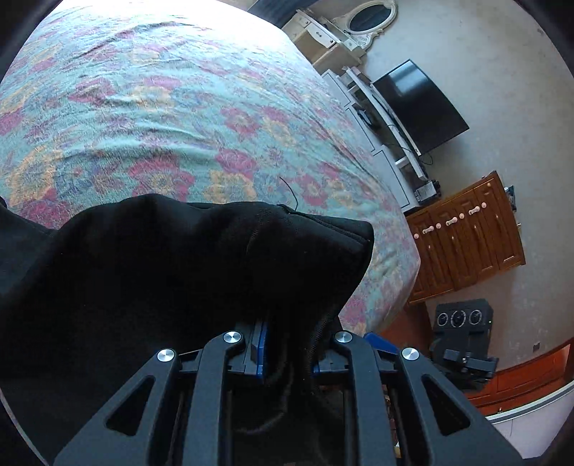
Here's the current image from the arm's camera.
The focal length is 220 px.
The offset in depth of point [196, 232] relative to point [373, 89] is -4.9 ft.
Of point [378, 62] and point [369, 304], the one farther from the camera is point [378, 62].
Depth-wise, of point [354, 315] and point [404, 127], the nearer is point [354, 315].
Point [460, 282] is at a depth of 4.0 ft.
